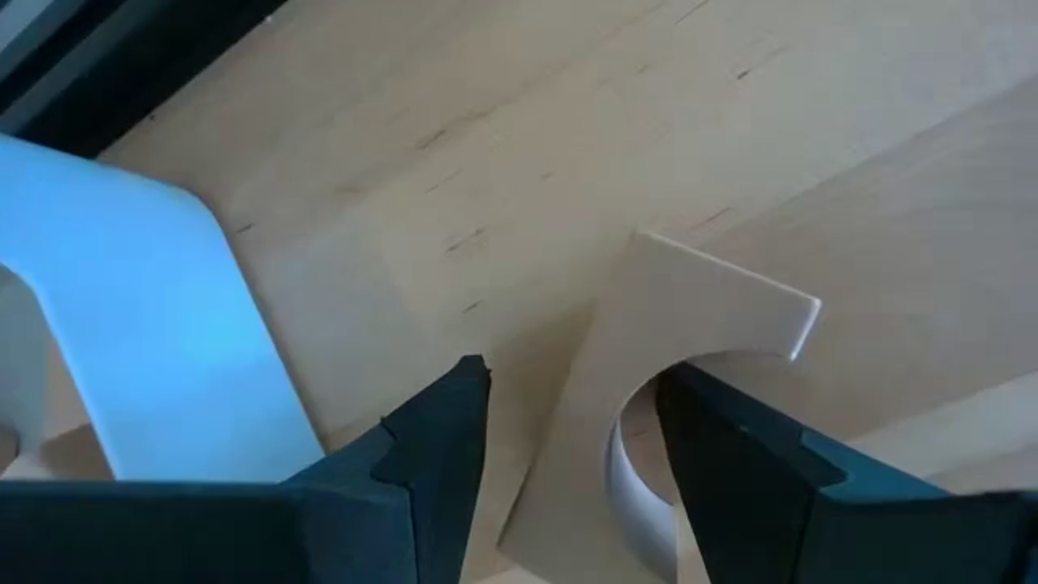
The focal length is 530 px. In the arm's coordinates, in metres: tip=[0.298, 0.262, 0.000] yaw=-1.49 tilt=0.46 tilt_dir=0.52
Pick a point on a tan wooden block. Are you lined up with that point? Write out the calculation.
Tan wooden block: at (613, 360)
Spot straight below the gripper: (572, 389)
Gap right in the picture ≈ 0.009 m
Gap up in the picture ≈ 0.007 m
Picture right, in the arm's axes = (cos(yaw), sin(yaw)) = (cos(-1.49), sin(-1.49)) = (0.081, -0.997)
Picture up, in the arm's axes = (-sin(yaw), cos(yaw)) = (0.997, 0.081)
Move = gap right × picture right + gap up × picture up = 0.009 × (0.081, -0.997) + 0.007 × (0.997, 0.081) = (0.008, -0.008) m
Goal = tip + move = (0.298, 0.262) + (0.008, -0.008) = (0.306, 0.254) m
Length of the move = √(0.008² + (-0.008)²) = 0.011 m
Lined up (within 0.02 m)? 0.011 < 0.02, so yes
